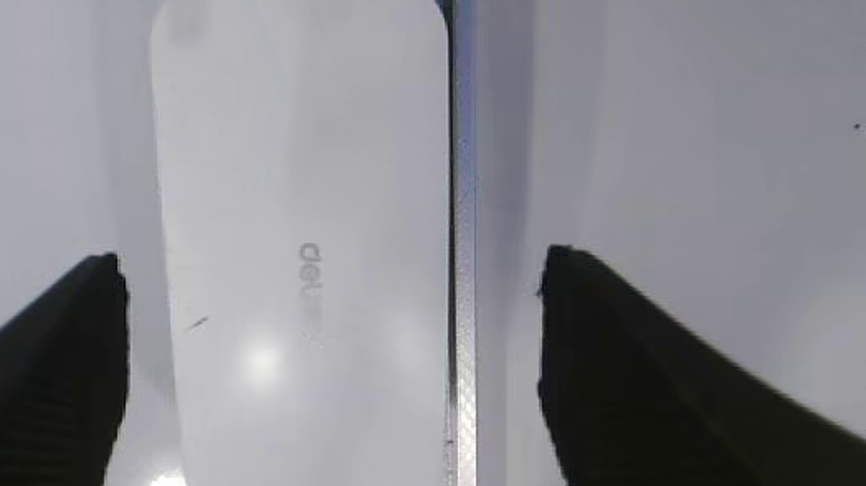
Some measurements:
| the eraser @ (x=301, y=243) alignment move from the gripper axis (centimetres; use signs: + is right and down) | (-1, 2) |
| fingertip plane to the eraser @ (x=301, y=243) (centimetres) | 5 |
